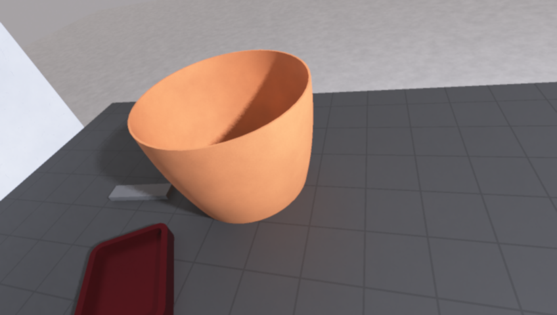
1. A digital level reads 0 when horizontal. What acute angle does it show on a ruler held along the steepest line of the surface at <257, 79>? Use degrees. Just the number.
84
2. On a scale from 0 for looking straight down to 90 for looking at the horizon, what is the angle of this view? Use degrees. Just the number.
49
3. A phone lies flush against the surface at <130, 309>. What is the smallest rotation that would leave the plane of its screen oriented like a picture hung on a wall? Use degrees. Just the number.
90
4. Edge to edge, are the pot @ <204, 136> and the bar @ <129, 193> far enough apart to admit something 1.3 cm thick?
yep
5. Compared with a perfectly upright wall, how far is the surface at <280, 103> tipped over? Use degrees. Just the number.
9
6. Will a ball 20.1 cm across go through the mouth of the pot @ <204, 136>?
nope
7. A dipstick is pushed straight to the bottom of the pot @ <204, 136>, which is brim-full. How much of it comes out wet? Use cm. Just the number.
9.2
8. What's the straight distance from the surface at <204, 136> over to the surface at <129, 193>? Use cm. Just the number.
9.7
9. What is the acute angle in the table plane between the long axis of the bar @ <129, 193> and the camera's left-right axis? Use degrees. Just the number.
7
